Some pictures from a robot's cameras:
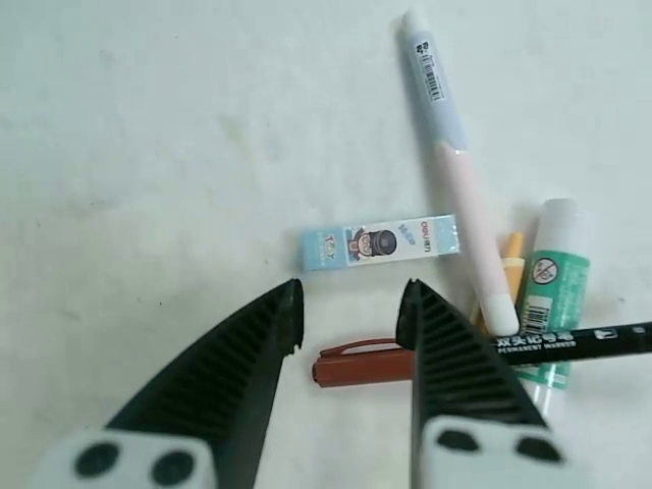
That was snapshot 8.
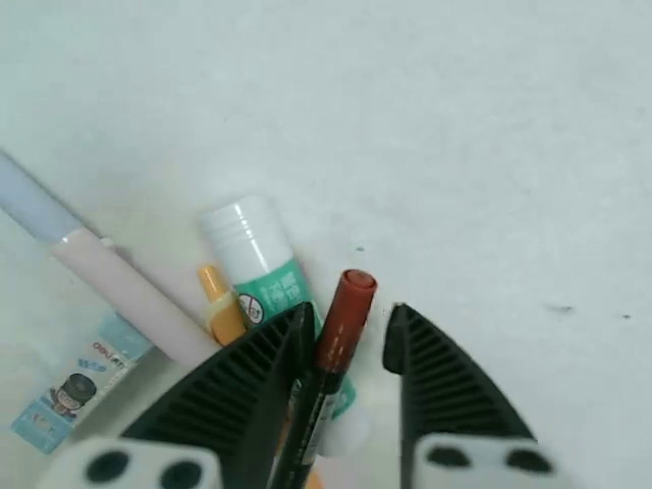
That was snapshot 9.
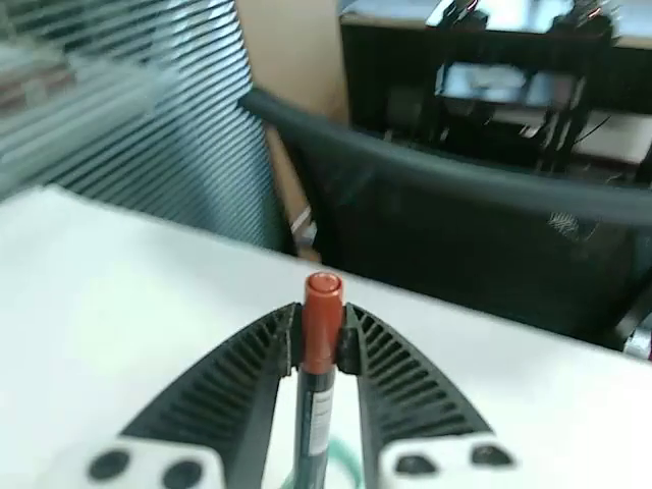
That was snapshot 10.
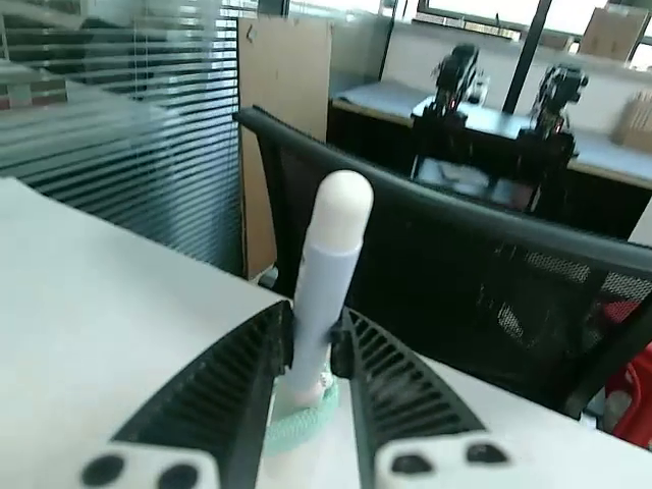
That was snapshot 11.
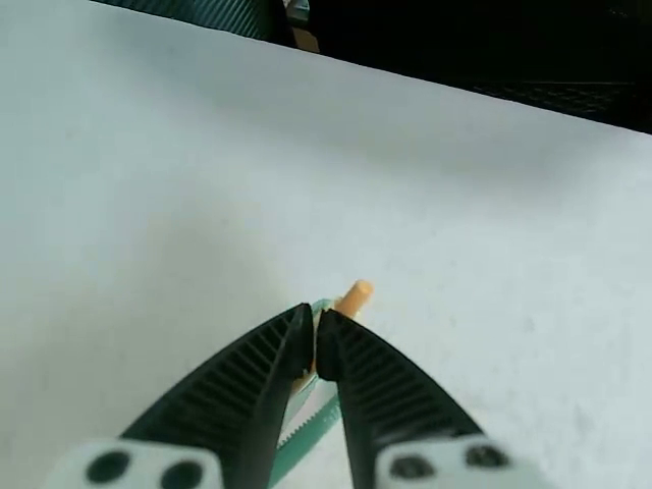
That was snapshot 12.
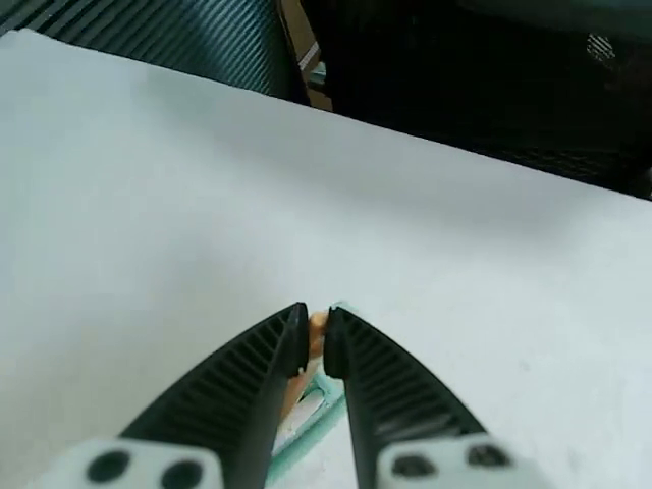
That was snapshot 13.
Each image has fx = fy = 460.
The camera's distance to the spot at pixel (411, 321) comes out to 36.8 centimetres.
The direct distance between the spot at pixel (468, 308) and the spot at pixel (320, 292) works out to 12.1 centimetres.
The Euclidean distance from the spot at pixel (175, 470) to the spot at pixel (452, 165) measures 38.4 centimetres.
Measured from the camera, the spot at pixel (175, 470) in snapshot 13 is 7.2 centimetres away.
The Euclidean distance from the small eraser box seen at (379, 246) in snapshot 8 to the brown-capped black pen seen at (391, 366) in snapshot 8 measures 4.6 centimetres.
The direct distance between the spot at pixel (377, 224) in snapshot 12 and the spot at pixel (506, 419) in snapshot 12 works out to 16.4 centimetres.
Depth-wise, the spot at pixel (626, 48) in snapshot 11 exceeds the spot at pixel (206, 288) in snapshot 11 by 116.5 centimetres.
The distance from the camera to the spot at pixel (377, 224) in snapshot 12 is 35.6 centimetres.
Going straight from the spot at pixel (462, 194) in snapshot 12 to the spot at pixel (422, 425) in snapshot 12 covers 29.5 centimetres.
